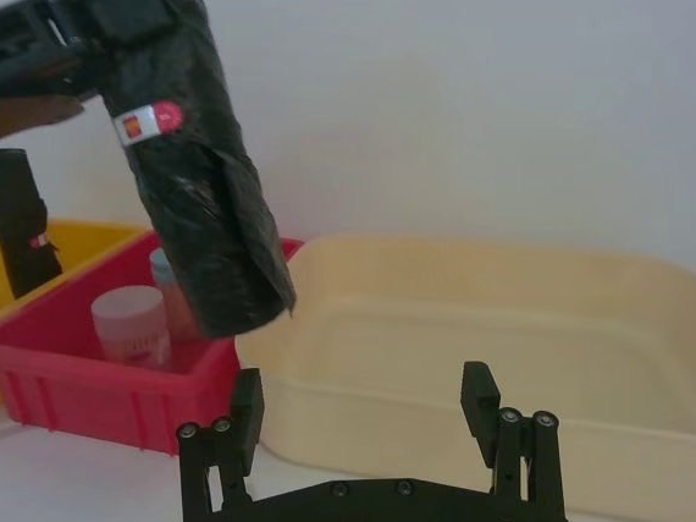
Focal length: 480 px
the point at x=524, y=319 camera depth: 47.6 centimetres
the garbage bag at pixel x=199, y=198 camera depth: 16.7 centimetres
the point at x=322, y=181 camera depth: 53.1 centimetres
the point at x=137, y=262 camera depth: 47.9 centimetres
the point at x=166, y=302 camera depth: 41.6 centimetres
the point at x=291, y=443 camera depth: 30.7 centimetres
